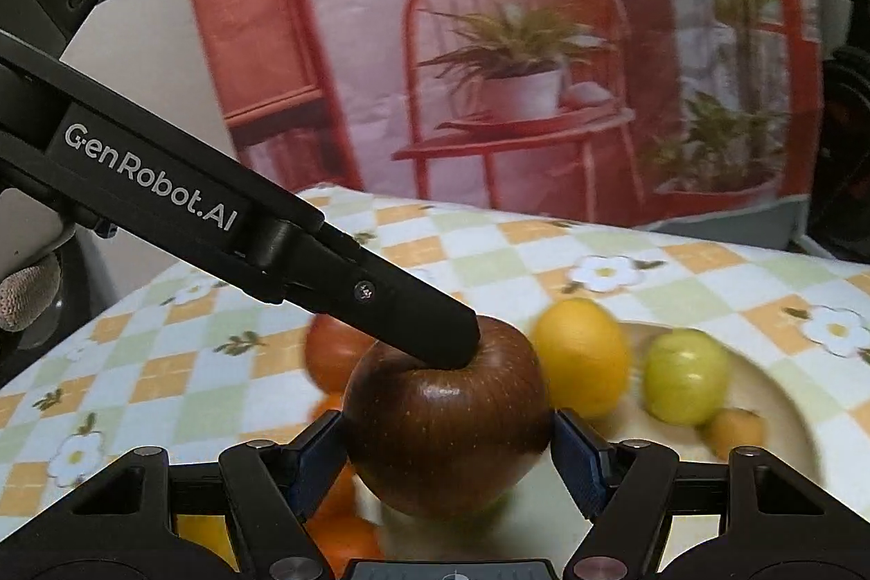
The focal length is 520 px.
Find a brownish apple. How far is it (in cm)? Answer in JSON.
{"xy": [440, 443], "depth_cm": 11.7}
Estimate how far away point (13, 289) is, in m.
0.098
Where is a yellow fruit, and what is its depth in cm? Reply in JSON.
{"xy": [582, 349], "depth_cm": 23.1}
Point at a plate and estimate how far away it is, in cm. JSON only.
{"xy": [536, 521], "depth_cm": 21.1}
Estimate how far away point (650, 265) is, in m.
0.380
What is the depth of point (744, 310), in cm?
30.8
